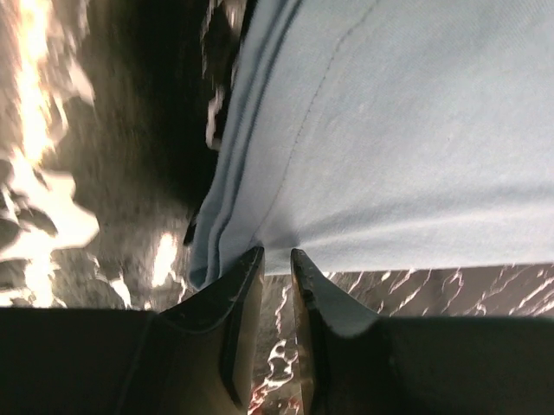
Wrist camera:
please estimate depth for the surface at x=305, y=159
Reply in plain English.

Seen from the camera, the surface at x=305, y=159 lies at a depth of 5.1 inches.

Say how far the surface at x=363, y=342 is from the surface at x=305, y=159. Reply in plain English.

The surface at x=363, y=342 and the surface at x=305, y=159 are 3.7 inches apart.

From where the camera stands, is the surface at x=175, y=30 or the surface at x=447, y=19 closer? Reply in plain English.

Out of the surface at x=175, y=30 and the surface at x=447, y=19, closest to the camera is the surface at x=175, y=30.

